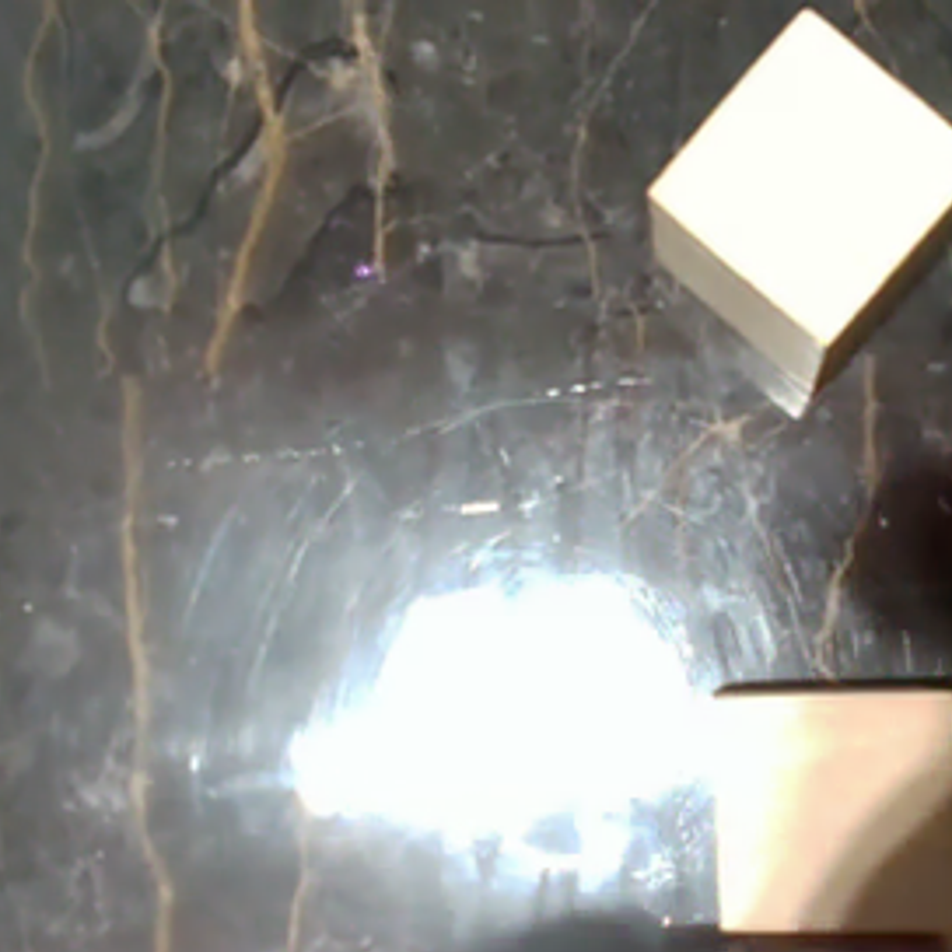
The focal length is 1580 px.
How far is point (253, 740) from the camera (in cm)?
22.8
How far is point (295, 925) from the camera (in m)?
0.227
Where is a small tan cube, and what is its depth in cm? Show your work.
Position in the image: (820, 176)
Edge pixels: (718, 309), (902, 89)
Size in pixels = √((902 − 718)² + (309 − 89)²) = 287 px
Actual size ≈ 3.6 cm
Depth = focal length × actual size ÷ size in pixels = 1580 × 3.6 ÷ 287 = 19.8 cm
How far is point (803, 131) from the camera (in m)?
0.194
